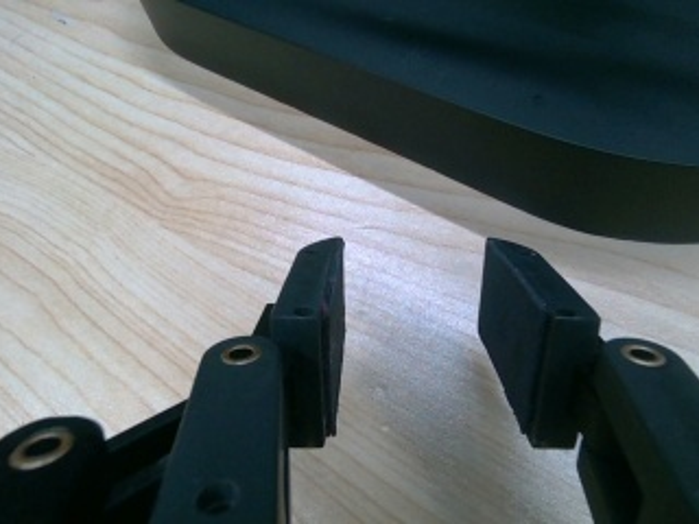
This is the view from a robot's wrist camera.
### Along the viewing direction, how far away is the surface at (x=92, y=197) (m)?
About 0.161 metres

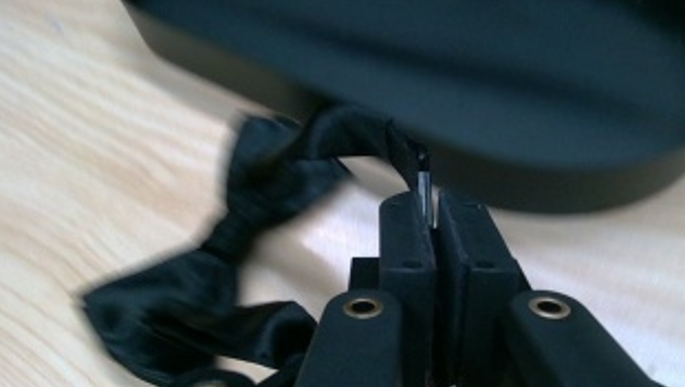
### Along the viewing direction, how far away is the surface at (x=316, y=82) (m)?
About 0.216 metres

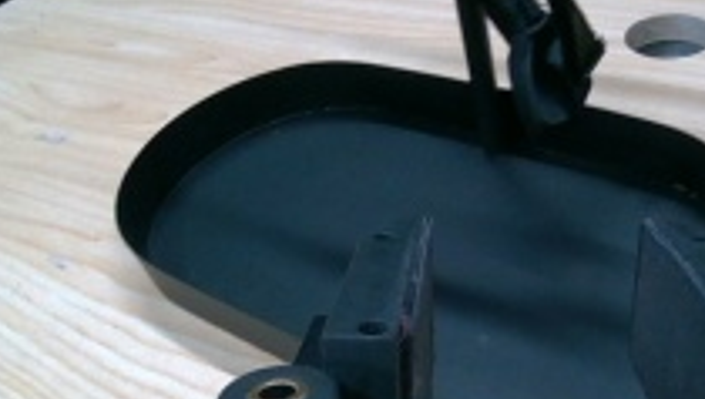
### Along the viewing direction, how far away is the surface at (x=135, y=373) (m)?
About 0.305 metres

